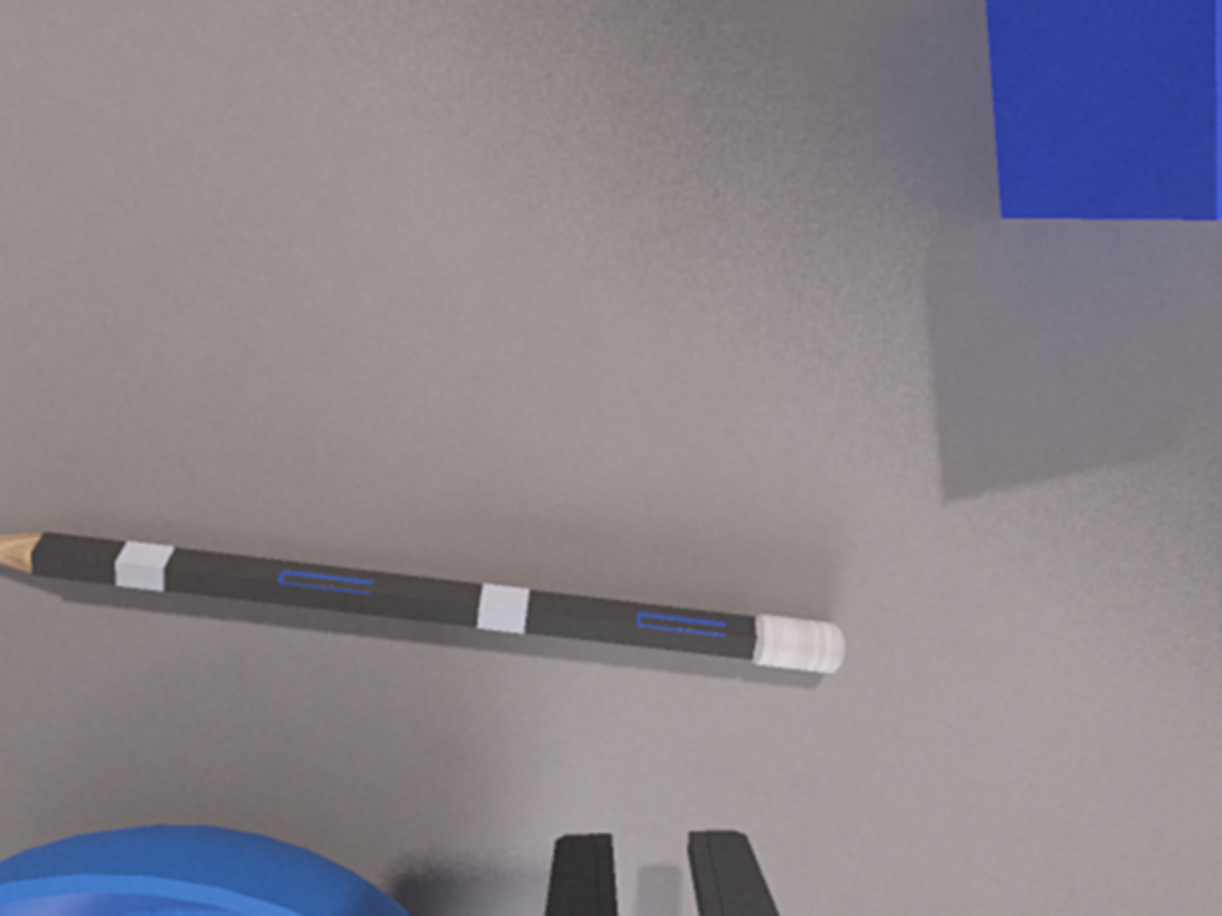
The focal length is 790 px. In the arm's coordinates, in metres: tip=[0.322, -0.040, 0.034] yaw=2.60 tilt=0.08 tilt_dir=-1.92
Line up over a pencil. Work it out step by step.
Pencil: at (414, 598)
Where the gripper would land: (633, 707)
Error right in the image ≈ -0.034 m
Error up in the image ≈ 0.025 m
Image right, in the arm's axes = (cos(yaw), sin(yaw)) = (cos(2.60), sin(2.60)) = (-0.857, 0.516)
Image up, in the arm's axes = (-sin(yaw), cos(yaw)) = (-0.516, -0.857)
Move = error right × image right + error up × image up = -0.034 × (-0.857, 0.516) + 0.025 × (-0.516, -0.857) = (0.016, -0.039) m
New position = tip + move = (0.322, -0.040) + (0.016, -0.039) = (0.338, -0.079) m
Length of the move = √(0.016² + (-0.039)²) = 0.042 m
Lined up to begin with (within 0.02 m)? 0.042 ≥ 0.02, so no
